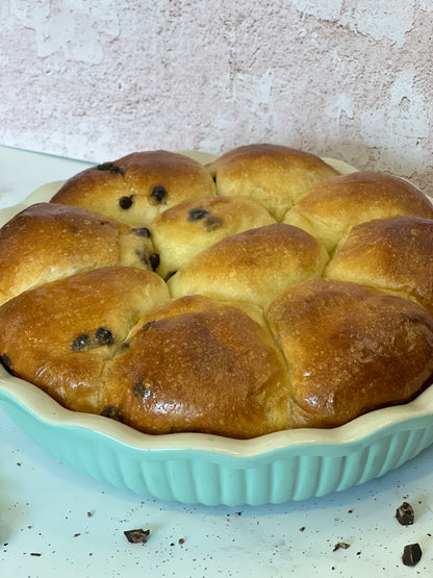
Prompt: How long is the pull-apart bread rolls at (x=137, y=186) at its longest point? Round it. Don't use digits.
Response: Four inches

